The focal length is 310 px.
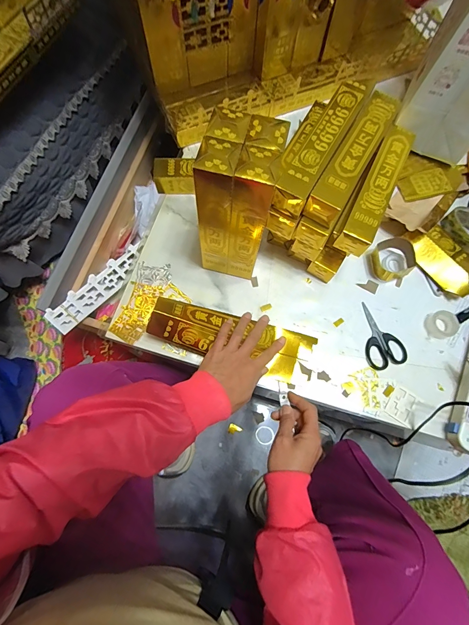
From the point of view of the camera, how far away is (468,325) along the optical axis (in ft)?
1.690

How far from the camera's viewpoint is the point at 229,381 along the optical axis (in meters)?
0.418

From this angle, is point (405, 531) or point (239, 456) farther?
point (239, 456)

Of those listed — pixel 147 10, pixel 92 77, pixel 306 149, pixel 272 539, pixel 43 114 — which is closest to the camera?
pixel 272 539

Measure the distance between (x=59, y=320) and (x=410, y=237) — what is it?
654mm

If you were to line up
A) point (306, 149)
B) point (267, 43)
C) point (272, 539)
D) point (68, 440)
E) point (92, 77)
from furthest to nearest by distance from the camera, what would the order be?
point (92, 77) > point (267, 43) > point (306, 149) > point (272, 539) > point (68, 440)

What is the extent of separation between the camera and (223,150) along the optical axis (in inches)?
12.60

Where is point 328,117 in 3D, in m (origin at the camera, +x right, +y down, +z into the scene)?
(0.126, -0.260, 0.417)

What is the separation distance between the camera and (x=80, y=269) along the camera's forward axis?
642mm

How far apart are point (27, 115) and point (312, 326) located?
74.0 centimetres

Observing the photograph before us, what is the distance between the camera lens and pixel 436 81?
49.5cm

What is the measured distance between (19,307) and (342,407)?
3.047 ft

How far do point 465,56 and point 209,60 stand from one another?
413 mm

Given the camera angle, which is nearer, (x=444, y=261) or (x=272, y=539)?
(x=272, y=539)

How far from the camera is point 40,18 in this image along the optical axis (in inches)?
22.82

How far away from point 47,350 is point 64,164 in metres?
0.504

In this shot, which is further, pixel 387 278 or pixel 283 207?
pixel 387 278

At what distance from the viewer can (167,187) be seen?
57.2cm

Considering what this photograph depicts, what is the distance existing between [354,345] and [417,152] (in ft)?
1.344

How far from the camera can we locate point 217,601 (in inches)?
14.72

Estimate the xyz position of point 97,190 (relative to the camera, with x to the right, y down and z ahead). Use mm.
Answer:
(-283, -253, 648)

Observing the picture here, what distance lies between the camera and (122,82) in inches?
35.05

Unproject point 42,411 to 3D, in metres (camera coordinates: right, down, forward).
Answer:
(-0.224, 0.116, 0.365)
